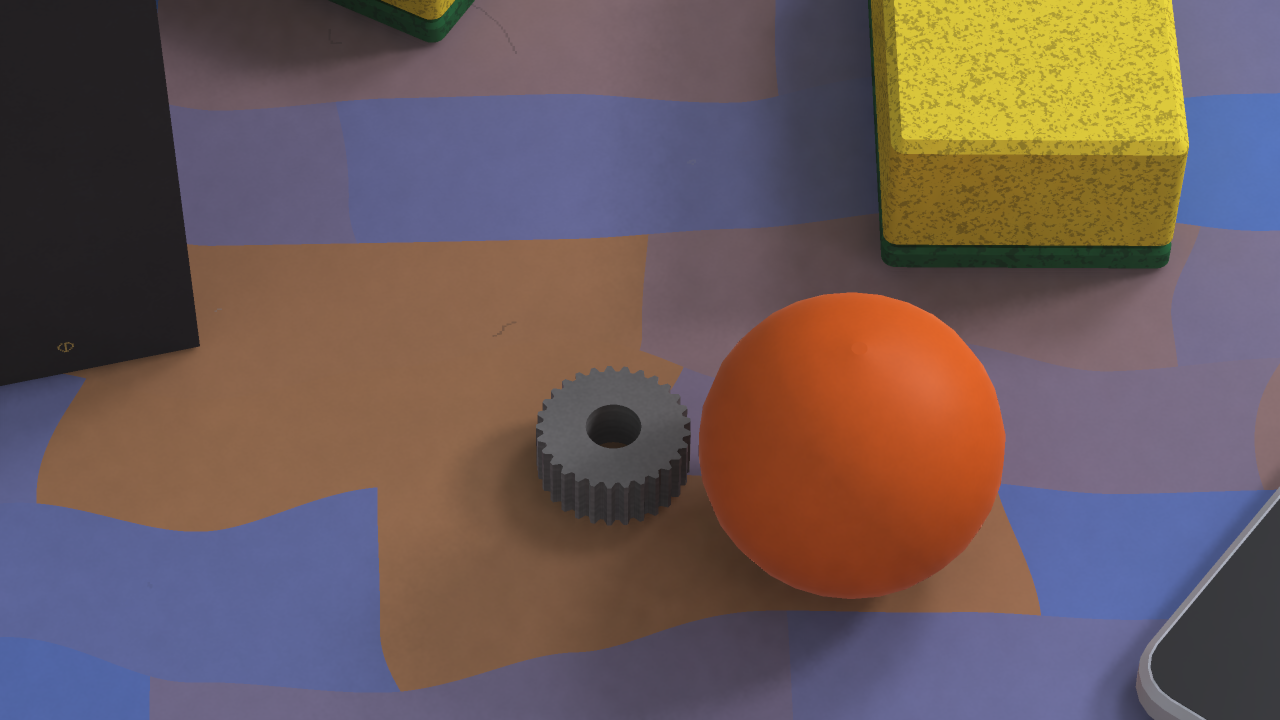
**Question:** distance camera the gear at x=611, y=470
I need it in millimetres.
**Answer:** 731 millimetres

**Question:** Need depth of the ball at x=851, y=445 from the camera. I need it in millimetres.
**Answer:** 686 millimetres

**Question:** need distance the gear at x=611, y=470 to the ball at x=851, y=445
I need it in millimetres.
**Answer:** 63 millimetres

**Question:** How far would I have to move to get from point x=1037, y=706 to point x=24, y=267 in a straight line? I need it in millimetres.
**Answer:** 208 millimetres

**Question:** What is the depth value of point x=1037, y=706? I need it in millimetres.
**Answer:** 712 millimetres

